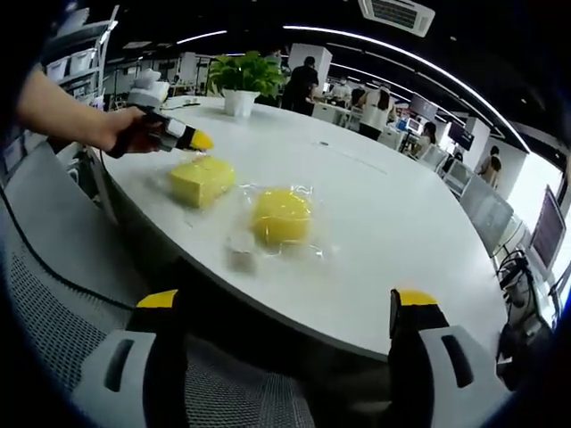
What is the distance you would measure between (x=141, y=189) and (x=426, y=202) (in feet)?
2.372

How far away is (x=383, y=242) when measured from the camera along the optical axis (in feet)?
0.919

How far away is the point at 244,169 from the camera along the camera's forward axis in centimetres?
37.5

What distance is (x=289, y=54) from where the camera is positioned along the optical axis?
13.717ft

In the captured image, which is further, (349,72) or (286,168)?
(349,72)

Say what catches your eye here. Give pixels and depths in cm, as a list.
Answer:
- white table [393, 223]: 33.2 cm
- square block [202, 181]: 24.3 cm
- rounder block [282, 217]: 22.1 cm

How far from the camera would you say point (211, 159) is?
294 mm

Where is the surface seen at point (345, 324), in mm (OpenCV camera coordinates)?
(61, 119, 165)

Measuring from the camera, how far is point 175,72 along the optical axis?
3.793 metres

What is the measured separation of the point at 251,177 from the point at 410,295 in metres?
0.325

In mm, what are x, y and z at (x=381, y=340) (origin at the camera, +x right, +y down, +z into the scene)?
(103, 142, 151)

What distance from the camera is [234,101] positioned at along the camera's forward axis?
0.712 meters

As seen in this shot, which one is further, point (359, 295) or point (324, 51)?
point (324, 51)

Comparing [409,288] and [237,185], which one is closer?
[409,288]

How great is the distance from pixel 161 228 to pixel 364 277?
275 mm

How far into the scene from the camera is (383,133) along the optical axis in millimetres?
2616

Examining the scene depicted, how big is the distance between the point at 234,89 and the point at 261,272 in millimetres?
797

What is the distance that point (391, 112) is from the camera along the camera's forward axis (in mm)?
2171
